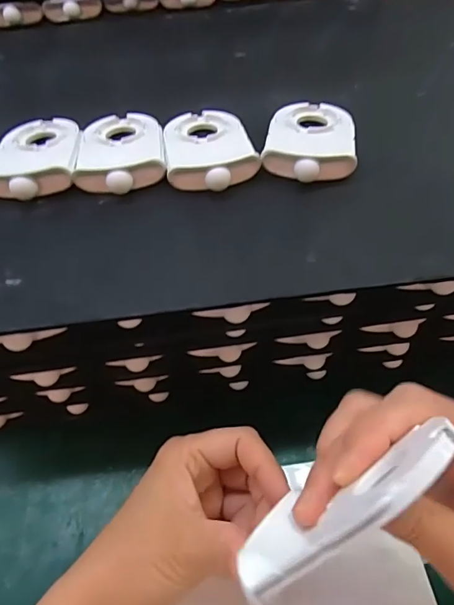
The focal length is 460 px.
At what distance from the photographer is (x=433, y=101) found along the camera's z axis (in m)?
0.338

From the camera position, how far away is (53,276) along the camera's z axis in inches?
9.90

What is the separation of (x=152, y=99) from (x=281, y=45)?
0.140 meters

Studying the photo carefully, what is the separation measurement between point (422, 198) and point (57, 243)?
0.219m

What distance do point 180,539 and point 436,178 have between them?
25.4 centimetres

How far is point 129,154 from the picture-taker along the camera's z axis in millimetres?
302

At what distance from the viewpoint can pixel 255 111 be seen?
1.091 feet

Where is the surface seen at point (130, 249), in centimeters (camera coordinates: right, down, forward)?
(-5.4, -3.0, 25.6)

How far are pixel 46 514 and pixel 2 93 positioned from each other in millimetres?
332

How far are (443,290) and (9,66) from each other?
406 mm

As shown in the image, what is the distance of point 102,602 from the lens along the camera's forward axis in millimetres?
204

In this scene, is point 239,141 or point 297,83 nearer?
point 239,141

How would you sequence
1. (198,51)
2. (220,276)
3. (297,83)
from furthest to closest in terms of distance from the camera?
1. (198,51)
2. (297,83)
3. (220,276)

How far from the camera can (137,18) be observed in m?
0.469

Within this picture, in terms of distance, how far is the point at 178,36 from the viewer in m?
0.423

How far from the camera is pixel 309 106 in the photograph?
0.334 meters

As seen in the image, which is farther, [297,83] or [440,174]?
[297,83]

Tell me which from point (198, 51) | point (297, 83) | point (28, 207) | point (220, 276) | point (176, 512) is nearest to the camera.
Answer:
point (176, 512)

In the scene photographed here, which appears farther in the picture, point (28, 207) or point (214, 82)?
point (214, 82)

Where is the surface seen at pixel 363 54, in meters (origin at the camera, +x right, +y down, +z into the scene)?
(0.119, -0.215, 0.396)

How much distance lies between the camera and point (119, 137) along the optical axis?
0.319 meters

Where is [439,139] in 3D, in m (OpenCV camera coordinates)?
(0.145, -0.112, 0.312)

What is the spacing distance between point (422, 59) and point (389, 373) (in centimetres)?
26.5
